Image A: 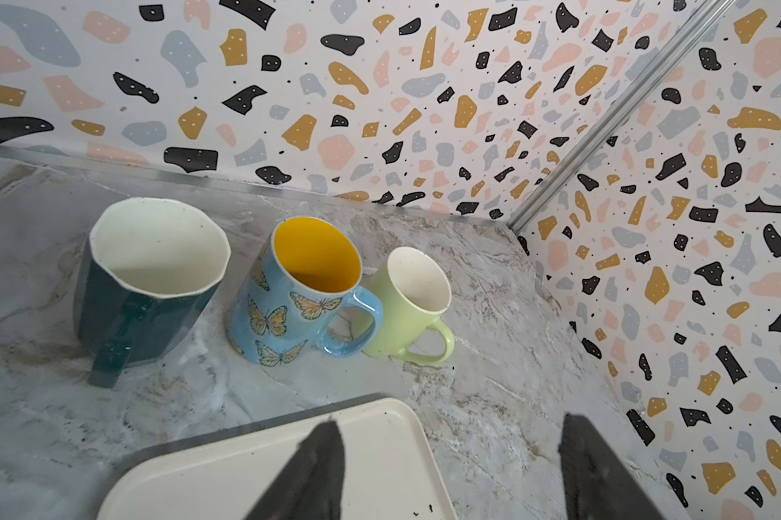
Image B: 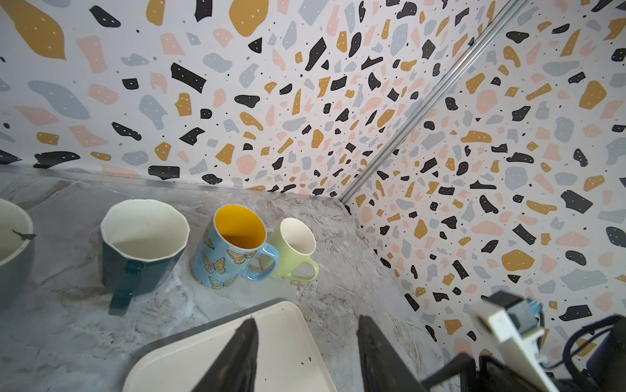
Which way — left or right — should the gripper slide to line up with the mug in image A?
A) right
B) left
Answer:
B
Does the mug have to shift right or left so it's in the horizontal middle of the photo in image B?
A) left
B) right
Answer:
B
